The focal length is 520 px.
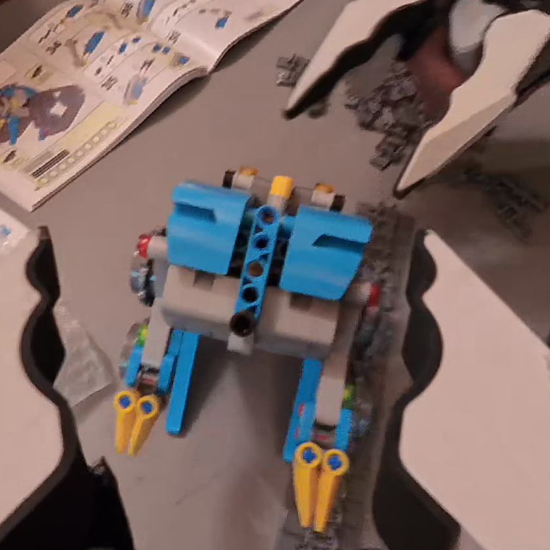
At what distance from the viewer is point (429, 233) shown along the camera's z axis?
0.136 metres

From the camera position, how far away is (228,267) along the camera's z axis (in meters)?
0.191

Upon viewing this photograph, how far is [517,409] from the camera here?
0.082 meters

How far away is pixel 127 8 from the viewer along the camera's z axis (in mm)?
440

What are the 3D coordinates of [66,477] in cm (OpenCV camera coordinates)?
(-2.8, 2.7, 6.7)

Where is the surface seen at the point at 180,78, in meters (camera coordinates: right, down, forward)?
(-0.074, -0.148, 0.393)

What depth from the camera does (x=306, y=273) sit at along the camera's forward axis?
0.609 feet

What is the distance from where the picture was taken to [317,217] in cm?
18.7

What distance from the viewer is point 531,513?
6.7 cm

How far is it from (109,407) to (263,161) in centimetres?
20.4

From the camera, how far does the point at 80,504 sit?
71mm
